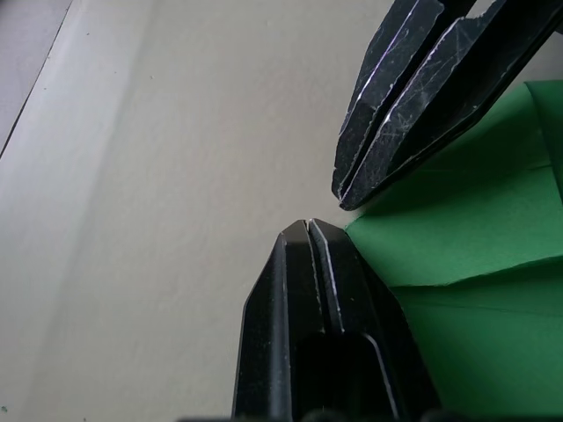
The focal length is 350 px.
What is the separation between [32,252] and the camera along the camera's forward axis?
0.423 feet

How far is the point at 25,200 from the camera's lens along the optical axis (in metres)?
0.143

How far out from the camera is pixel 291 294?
0.064 meters

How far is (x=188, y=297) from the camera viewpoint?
103mm

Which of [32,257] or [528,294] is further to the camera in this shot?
[32,257]

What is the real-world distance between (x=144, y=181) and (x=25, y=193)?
60 mm

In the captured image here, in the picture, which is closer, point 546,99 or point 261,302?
point 261,302

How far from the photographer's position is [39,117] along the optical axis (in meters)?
0.166

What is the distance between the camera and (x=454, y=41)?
0.234 ft

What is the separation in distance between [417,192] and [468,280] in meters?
0.028

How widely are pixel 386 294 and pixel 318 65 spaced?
0.312 feet

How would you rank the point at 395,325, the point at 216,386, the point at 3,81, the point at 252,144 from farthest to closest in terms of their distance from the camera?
the point at 3,81
the point at 252,144
the point at 216,386
the point at 395,325

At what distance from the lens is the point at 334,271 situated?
0.069m

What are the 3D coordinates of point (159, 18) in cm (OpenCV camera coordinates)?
(-6.2, -9.7, 17.3)

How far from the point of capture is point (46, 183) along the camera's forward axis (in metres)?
0.143

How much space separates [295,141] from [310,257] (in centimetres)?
5.5

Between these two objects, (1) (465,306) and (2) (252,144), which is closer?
(1) (465,306)

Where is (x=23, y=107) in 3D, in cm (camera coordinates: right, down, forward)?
(-13.1, -5.2, 17.3)

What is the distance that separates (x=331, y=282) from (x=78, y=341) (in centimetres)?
8.9

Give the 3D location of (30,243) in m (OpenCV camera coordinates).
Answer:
(-0.097, 0.013, 0.131)

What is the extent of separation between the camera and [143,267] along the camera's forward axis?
4.42 inches

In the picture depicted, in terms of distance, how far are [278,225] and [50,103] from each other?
14.1cm

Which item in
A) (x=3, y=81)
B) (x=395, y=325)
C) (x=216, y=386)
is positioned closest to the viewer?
(x=395, y=325)
